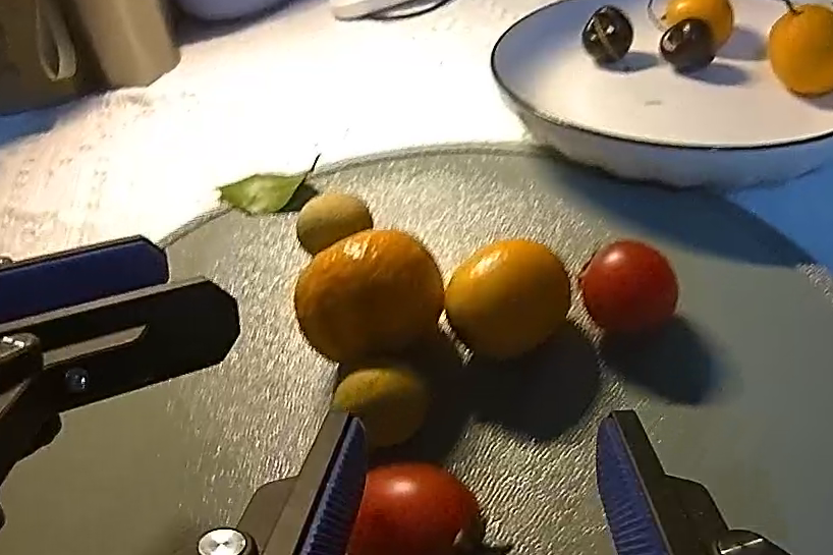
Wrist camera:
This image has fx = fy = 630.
**Question:** Would the red cherry tomato @ column 627, row 287 have to shift right in the image to move horizontally toward the green leaf?
**Answer:** No

**Question:** To list the green leaf ahead of the red cherry tomato @ column 627, row 287 when naming things across the image from one edge to the other, which edge, right or left, do you begin at?
**Answer:** Left

**Question:** If the arm drove the camera straight at either of the red cherry tomato @ column 627, row 287 or the green leaf at the same speed, which would leave more time to stop before impact?
**Answer:** The green leaf

**Question:** A shout from the camera bounces off each object. Which of the green leaf or the red cherry tomato @ column 627, row 287 sends its echo back slower?
**Answer:** The green leaf

